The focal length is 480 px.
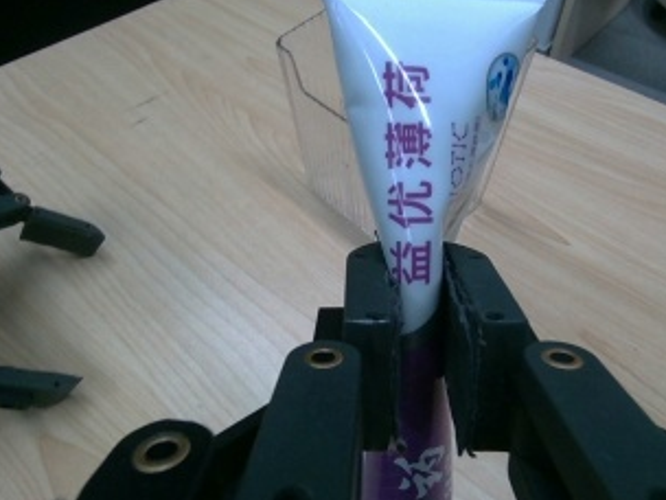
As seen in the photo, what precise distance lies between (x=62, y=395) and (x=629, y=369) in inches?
11.51

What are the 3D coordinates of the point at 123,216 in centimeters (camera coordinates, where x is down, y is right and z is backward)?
(-2.3, -14.0, -33.3)

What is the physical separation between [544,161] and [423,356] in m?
0.297

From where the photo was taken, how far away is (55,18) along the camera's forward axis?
4.169 ft

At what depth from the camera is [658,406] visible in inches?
8.93

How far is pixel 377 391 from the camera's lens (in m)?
0.077

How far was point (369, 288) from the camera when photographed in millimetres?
84

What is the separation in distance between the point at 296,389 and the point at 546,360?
36 mm

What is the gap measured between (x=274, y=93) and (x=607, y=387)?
1.281ft

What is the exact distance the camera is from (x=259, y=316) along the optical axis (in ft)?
0.911

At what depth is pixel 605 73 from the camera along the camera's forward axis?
1.368m

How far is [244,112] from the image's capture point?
1.298 ft

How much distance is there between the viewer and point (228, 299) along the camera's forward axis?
0.286 meters

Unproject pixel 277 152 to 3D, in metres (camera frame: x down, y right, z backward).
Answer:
(-0.073, -0.041, -0.363)

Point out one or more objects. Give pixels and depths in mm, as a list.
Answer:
- tube (434, 130): 81 mm

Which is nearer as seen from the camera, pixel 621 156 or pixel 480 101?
pixel 480 101

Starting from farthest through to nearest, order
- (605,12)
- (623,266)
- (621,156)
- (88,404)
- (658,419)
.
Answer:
(605,12) > (621,156) > (623,266) > (88,404) > (658,419)

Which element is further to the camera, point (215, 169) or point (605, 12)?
point (605, 12)
